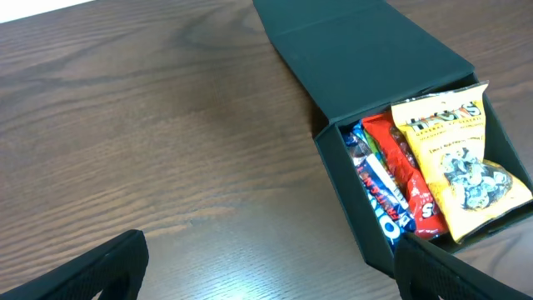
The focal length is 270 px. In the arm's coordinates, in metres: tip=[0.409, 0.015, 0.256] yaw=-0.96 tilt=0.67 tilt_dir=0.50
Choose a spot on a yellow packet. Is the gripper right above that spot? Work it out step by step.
Yellow packet: pixel (458, 158)
Going straight down, the gripper lands at: (250, 218)
Error right in the picture ≈ 0.241 m
Error up in the picture ≈ 0.071 m
Picture right, in the arm's axes = (cos(yaw), sin(yaw)) = (cos(-0.96), sin(-0.96)) = (0.574, -0.819)
Picture up, in the arm's axes = (-sin(yaw), cos(yaw)) = (0.819, 0.574)
Move = error right * picture right + error up * picture up = 0.241 * (0.574, -0.819) + 0.071 * (0.819, 0.574) = (0.196, -0.157) m
New position = tip + move = (0.409, 0.015) + (0.196, -0.157) = (0.605, -0.142) m
Distance to move = sqrt(0.196^2 + (-0.157)^2) = 0.251 m
Lined up (within 0.02 m)? 0.251 >= 0.02, so no
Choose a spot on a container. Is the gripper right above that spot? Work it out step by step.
Container: pixel (350, 192)
Going straight down, the gripper lands at: (250, 218)
Error right in the picture ≈ 0.119 m
Error up in the picture ≈ 0.033 m
Picture right, in the arm's axes = (cos(yaw), sin(yaw)) = (cos(-0.96), sin(-0.96)) = (0.574, -0.819)
Picture up, in the arm's axes = (-sin(yaw), cos(yaw)) = (0.819, 0.574)
Move = error right * picture right + error up * picture up = 0.119 * (0.574, -0.819) + 0.033 * (0.819, 0.574) = (0.095, -0.079) m
New position = tip + move = (0.409, 0.015) + (0.095, -0.079) = (0.504, -0.064) m
Distance to move = sqrt(0.095^2 + (-0.079)^2) = 0.124 m
Lined up (within 0.02 m)? 0.124 >= 0.02, so no
